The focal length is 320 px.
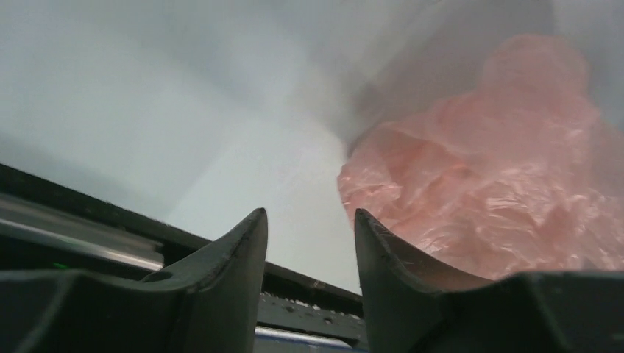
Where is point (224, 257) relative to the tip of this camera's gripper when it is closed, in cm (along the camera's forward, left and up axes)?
(-6.1, 2.3, -0.5)

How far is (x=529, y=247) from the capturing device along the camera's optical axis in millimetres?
190

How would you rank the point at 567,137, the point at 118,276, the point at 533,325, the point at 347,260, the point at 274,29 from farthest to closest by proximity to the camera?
the point at 347,260
the point at 118,276
the point at 567,137
the point at 274,29
the point at 533,325

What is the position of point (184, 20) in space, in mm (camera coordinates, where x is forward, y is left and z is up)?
(145, 60, 72)

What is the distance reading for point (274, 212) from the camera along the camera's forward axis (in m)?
0.237

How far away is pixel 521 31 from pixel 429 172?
0.131 m

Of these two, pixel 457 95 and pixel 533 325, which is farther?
pixel 457 95

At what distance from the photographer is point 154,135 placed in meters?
0.171

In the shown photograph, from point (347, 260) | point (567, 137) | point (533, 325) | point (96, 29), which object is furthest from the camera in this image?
point (347, 260)

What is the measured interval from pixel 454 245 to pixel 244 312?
14.3cm

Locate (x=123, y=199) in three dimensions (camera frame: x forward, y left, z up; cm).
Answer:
(18.8, 11.3, -1.3)

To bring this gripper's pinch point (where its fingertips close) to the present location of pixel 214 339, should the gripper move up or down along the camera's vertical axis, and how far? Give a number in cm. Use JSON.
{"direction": "down", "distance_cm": 1.9}

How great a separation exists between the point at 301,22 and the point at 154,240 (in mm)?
173

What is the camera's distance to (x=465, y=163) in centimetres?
18.0

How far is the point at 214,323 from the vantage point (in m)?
0.070

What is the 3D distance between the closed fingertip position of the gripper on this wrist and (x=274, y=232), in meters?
0.107

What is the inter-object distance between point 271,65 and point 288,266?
0.181m

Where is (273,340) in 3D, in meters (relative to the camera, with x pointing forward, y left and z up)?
(0.350, 0.045, -0.181)

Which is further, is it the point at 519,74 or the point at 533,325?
the point at 519,74

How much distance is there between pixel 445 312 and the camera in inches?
1.90

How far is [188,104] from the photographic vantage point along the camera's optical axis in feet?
0.550

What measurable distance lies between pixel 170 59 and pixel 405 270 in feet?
0.468

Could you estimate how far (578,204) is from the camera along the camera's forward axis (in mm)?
191

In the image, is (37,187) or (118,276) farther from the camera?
(118,276)

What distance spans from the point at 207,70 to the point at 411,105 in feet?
0.452

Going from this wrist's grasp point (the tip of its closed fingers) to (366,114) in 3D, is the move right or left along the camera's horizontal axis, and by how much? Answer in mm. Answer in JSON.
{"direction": "right", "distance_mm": 37}

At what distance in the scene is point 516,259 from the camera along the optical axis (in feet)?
0.624
